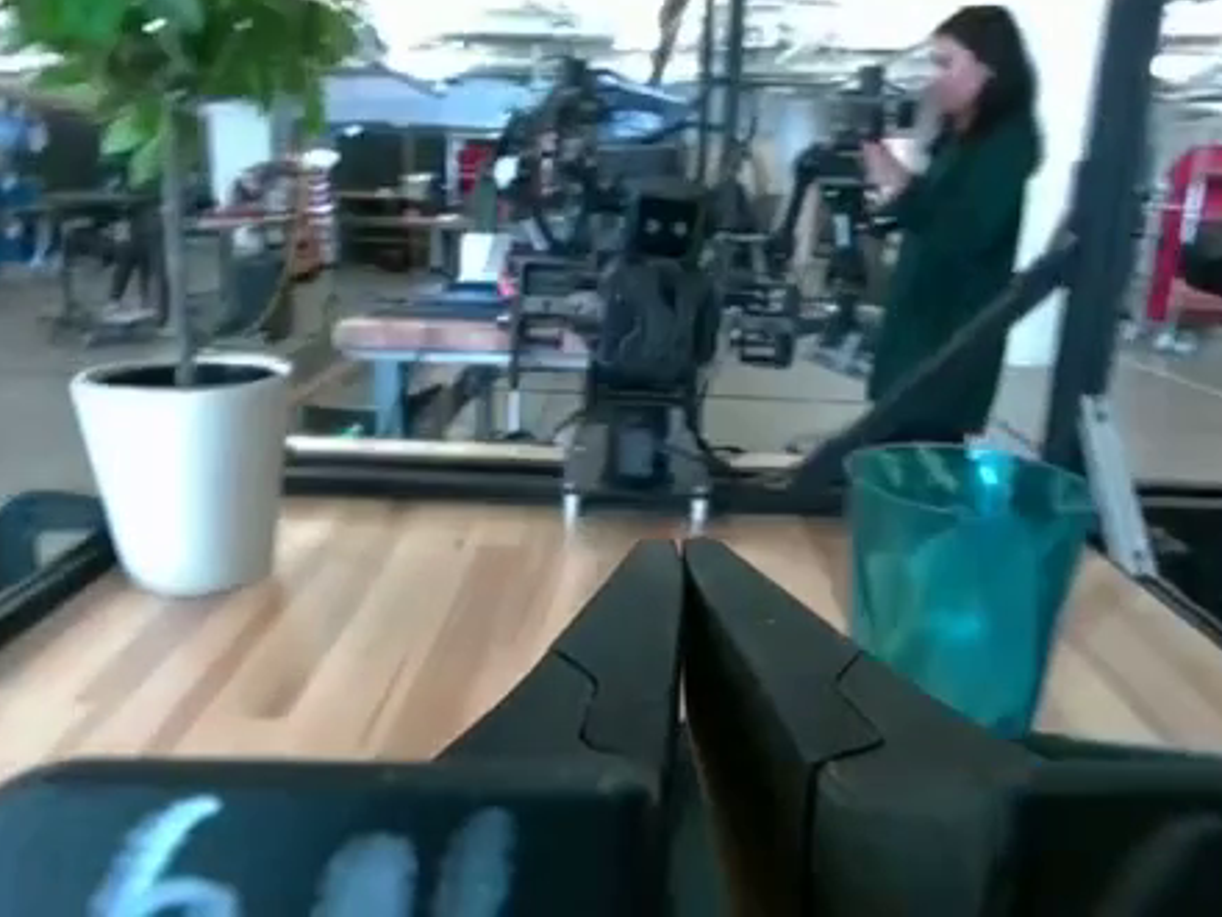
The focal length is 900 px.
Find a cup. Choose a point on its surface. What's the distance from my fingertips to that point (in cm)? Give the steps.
Where the fingertips would meet: pixel (686, 582), depth ≈ 11.0 cm
Cup: pixel (970, 515), depth ≈ 31.0 cm
Ahead = object depth - fingertip depth = 31.0 - 11.0 = 20.0 cm
Right of the fingertips ≈ 11.7 cm
Down from the fingertips ≈ 1.2 cm
Distance = √(ahead² + right² + down²) = √(20.0² + 11.7² + 1.2²) = 23.2 cm
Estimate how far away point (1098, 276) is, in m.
0.70
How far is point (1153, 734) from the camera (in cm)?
45.3
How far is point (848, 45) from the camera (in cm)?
497.9
